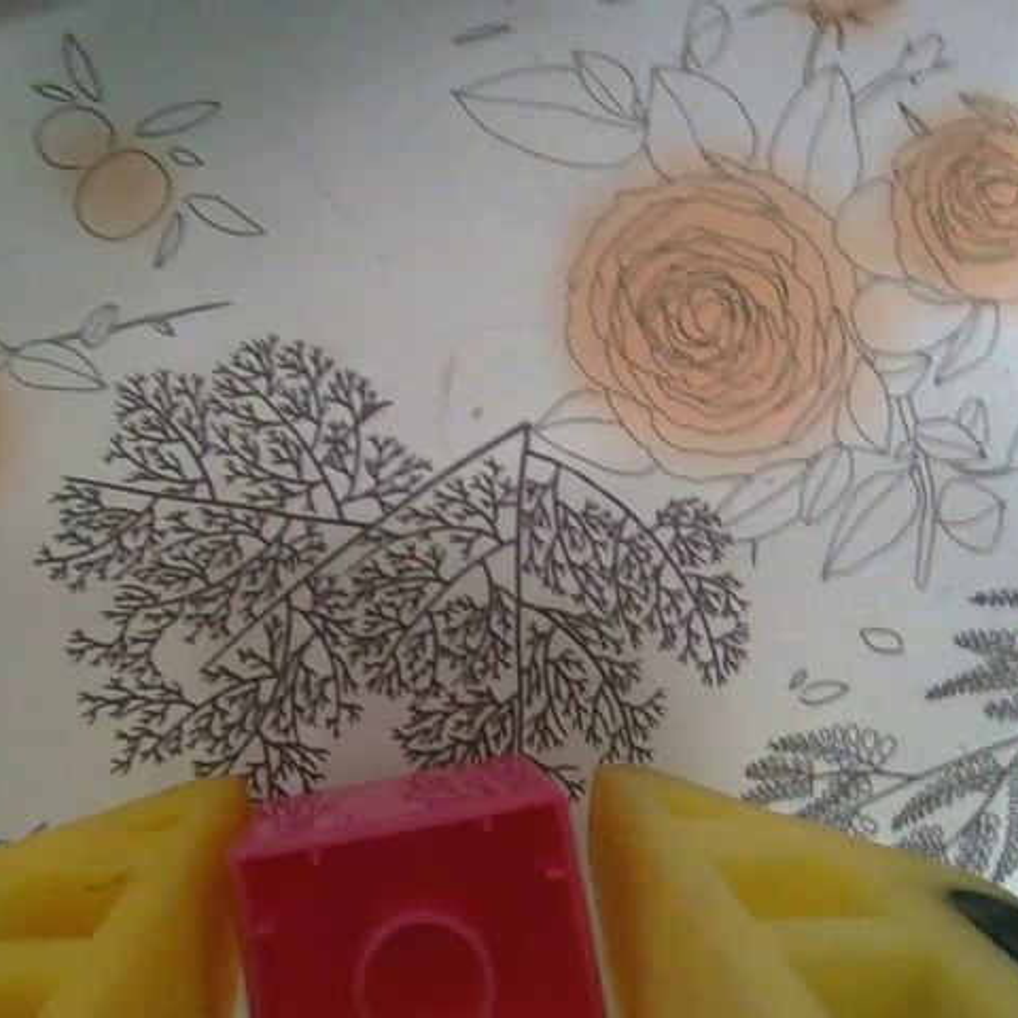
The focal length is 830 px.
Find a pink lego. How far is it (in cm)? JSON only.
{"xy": [410, 902], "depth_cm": 7.1}
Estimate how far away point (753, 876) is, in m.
0.07
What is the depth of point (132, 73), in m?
0.11
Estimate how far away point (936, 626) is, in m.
0.10
